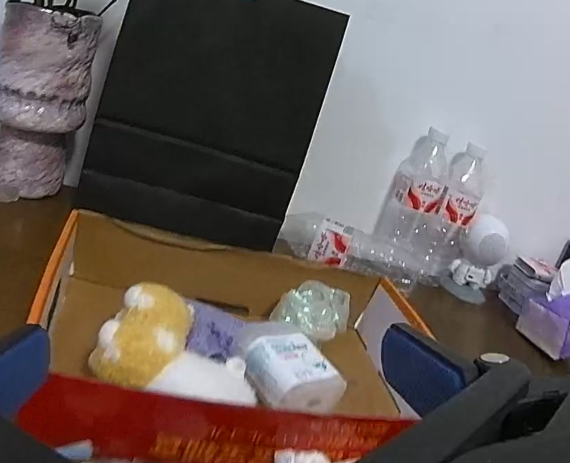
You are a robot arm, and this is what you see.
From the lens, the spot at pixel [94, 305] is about 46cm away.
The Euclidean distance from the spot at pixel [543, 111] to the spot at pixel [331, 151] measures 38cm.
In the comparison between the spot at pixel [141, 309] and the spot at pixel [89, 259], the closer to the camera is the spot at pixel [141, 309].
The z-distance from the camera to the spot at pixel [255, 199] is 64cm.
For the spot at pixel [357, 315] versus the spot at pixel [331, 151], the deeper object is the spot at pixel [331, 151].
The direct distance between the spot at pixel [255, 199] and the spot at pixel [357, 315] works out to 19cm.
